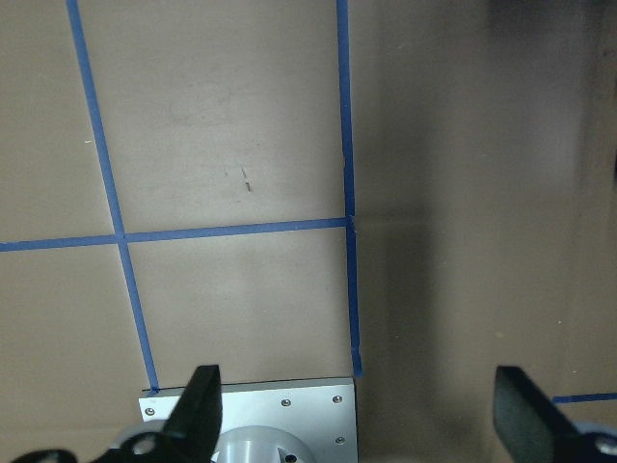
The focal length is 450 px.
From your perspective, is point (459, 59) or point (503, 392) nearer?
point (503, 392)

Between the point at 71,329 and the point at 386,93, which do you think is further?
the point at 71,329

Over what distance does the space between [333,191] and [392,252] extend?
9.1cm

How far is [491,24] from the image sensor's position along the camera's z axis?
0.401 m

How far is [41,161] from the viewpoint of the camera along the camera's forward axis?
438 mm

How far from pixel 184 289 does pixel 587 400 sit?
1.594 ft

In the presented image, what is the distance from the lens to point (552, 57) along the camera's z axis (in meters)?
0.409

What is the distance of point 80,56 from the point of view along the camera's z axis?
40.8 cm

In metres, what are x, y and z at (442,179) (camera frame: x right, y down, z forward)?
(0.129, -0.052, 0.445)

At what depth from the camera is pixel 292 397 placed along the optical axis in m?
0.512

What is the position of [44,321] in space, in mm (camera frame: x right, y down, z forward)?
(-297, 99, 494)

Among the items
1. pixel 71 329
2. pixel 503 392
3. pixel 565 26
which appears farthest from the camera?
pixel 71 329

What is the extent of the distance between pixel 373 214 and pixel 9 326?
16.56 inches

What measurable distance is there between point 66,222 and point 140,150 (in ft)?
0.367

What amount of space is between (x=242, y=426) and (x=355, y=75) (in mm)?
409

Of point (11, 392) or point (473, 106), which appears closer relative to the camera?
point (473, 106)

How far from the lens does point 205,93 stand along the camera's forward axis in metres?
0.419

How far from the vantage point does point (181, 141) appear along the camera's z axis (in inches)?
17.02

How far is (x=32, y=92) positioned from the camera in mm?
418

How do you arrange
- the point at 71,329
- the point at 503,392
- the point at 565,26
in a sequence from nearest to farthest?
1. the point at 503,392
2. the point at 565,26
3. the point at 71,329

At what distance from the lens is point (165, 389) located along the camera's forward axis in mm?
522

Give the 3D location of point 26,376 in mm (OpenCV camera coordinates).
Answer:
(-332, 168, 516)

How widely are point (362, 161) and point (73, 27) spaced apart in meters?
0.291
